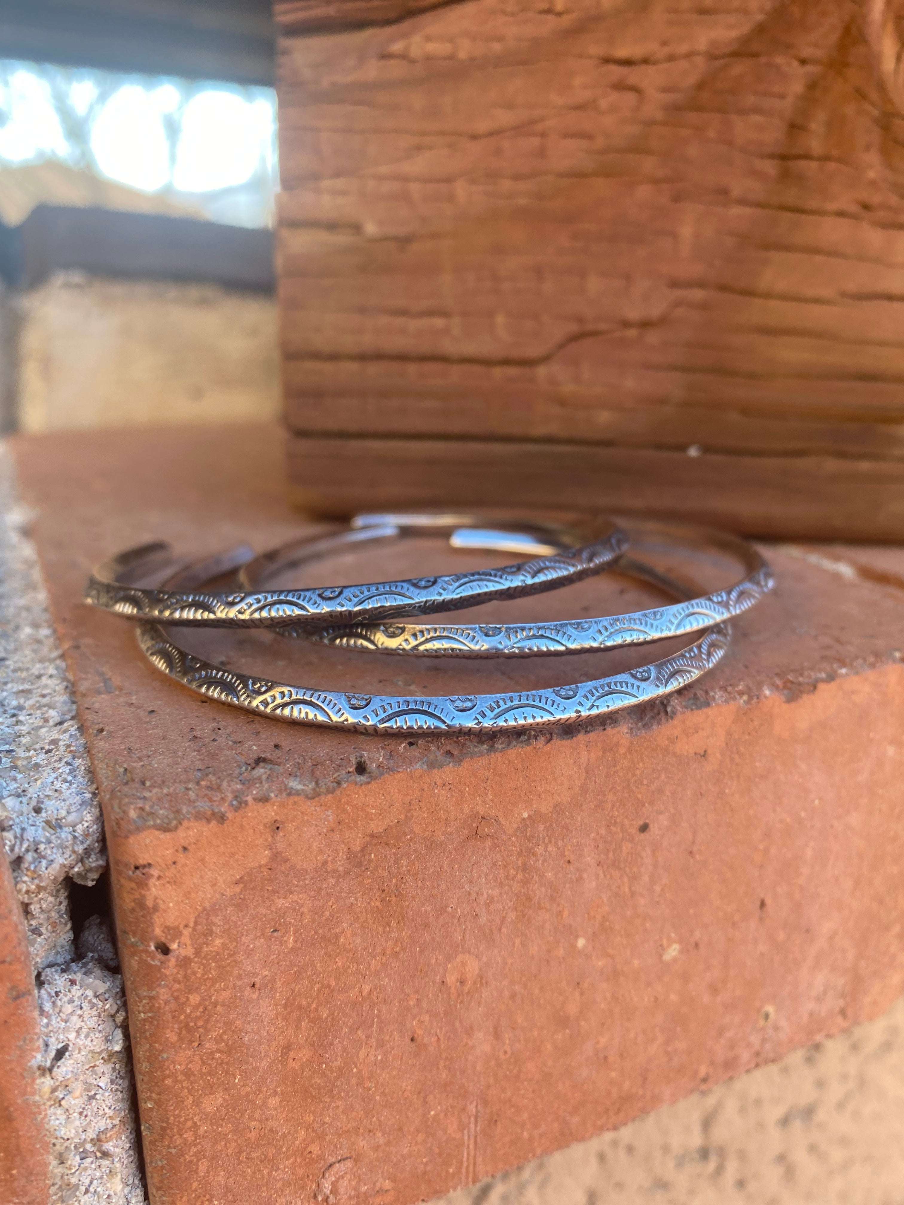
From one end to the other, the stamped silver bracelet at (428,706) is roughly six centimetres.
